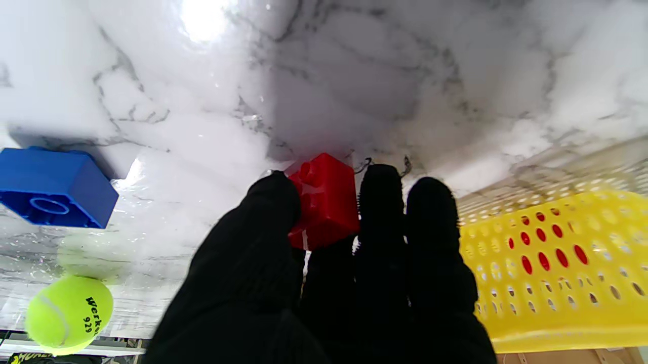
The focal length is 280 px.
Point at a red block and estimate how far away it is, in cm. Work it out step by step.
Position in the image: (322, 180)
Edges: (324, 153), (324, 245)
Size in the image = 245 - 153 = 92 px
Physical size ~ 3.9 cm
Distance = focal length * physical size / size in the image = 280 * 3.9 / 92 = 11.9 cm
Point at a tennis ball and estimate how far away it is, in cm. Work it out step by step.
Position in the image: (71, 307)
Edges: (43, 289), (94, 336)
Size in the image = sqrt((94 - 43)**2 + (336 - 289)**2) = 69 px
Physical size ~ 6.2 cm
Distance = focal length * physical size / size in the image = 280 * 6.2 / 69 = 25.2 cm
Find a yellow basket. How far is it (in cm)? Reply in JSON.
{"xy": [554, 254], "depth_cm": 12.5}
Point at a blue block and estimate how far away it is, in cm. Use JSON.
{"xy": [57, 191], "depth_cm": 10.1}
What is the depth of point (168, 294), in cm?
34.1
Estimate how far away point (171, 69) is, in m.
0.085
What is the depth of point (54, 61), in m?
0.082
